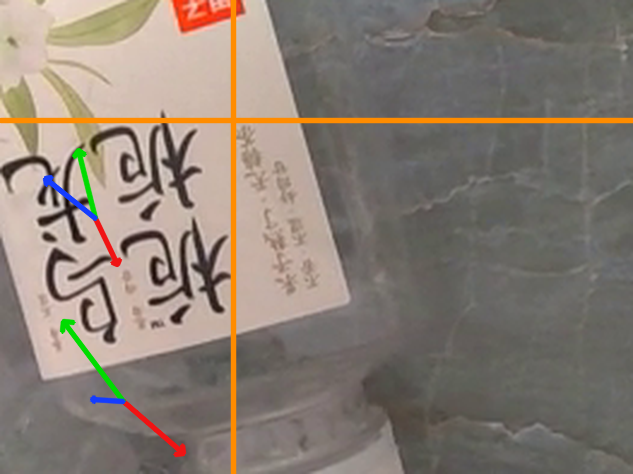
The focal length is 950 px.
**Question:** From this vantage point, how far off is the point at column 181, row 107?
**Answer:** Somewhere near 14.9 centimetres.

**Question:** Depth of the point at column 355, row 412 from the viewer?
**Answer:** The depth is 16.8 centimetres.

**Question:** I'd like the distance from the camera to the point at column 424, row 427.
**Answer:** The camera is 19.5 centimetres from the point at column 424, row 427.

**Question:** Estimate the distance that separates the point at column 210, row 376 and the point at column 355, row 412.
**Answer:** Roughly 2.9 centimetres.

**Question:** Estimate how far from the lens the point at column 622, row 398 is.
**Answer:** Estimated at 18.8 centimetres.

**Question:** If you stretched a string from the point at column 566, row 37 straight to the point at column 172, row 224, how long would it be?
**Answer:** Roughly 8.7 centimetres.

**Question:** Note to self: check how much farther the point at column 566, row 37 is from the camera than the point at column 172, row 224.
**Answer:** Close to 3.5 centimetres.

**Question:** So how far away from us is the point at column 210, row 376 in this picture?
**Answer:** Roughly 15.6 centimetres from the viewpoint.

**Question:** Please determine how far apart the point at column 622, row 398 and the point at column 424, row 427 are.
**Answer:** About 3.9 centimetres apart.

